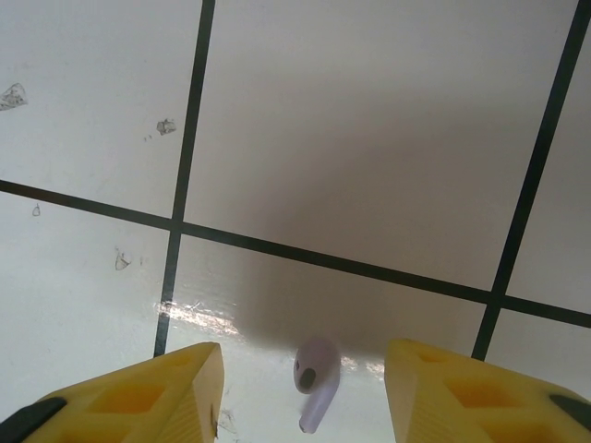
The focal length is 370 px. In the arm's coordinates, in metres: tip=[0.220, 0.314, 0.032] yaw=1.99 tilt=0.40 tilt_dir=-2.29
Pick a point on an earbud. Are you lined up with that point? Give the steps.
Earbud: pixel (317, 365)
Spot straight below the gripper: (314, 326)
Error right in the picture ≈ 0.002 m
Error up in the picture ≈ -0.008 m
Picture right, in the arm's axes = (cos(yaw), sin(yaw)) = (cos(1.99), sin(1.99)) = (-0.407, 0.913)
Picture up, in the arm's axes = (-sin(yaw), cos(yaw)) = (-0.913, -0.407)
Move = error right × picture right + error up × picture up = 0.002 × (-0.407, 0.913) + (-0.008) × (-0.913, -0.407) = (0.006, 0.005) m
New position = tip + move = (0.220, 0.314) + (0.006, 0.005) = (0.226, 0.319) m
Distance to move = √(0.006² + 0.005²) = 0.008 m
Lined up (within 0.02 m)? 0.008 < 0.02, so yes
